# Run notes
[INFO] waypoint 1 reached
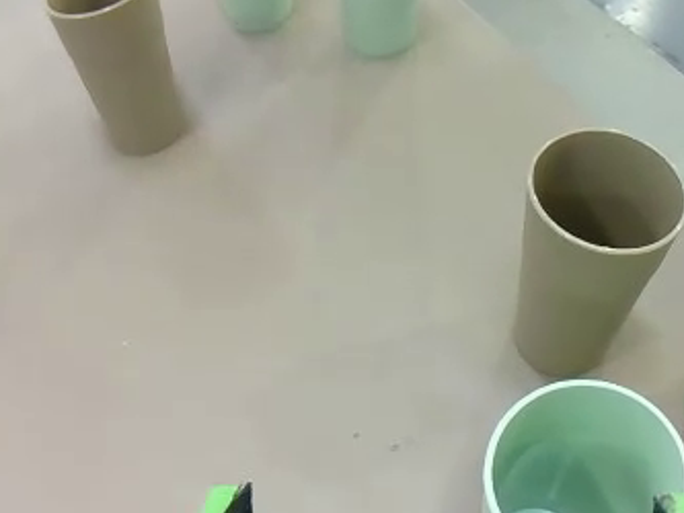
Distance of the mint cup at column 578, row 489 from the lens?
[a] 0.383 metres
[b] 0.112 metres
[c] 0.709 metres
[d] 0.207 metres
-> a
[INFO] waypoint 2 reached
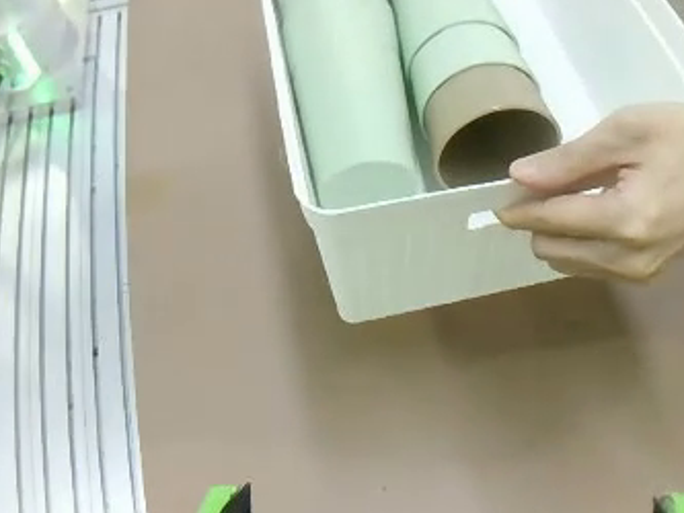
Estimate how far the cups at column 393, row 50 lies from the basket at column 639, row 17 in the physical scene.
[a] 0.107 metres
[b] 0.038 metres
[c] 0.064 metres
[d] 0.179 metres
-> d
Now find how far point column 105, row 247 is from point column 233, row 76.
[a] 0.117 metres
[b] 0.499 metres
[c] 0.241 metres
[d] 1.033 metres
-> c
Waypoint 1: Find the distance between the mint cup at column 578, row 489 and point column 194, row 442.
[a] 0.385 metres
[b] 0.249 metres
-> b
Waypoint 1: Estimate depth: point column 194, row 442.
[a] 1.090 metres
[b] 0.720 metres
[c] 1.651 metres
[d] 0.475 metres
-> d
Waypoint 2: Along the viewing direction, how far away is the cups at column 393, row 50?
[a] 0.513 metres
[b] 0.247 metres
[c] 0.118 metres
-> a
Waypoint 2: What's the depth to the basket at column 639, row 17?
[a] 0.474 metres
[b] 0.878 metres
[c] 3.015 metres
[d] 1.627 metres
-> a
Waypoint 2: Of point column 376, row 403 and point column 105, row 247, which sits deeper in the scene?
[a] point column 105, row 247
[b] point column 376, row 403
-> a
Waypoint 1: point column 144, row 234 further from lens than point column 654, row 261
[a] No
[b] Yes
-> b
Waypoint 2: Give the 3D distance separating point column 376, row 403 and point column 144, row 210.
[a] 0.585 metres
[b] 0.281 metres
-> b
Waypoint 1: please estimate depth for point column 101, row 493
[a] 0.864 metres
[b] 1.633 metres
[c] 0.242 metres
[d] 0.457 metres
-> d
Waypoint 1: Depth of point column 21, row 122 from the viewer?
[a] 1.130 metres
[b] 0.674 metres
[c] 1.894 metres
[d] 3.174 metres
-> b
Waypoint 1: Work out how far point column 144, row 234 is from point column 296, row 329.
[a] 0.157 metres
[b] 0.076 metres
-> a
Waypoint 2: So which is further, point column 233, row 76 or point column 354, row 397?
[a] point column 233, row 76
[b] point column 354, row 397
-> a
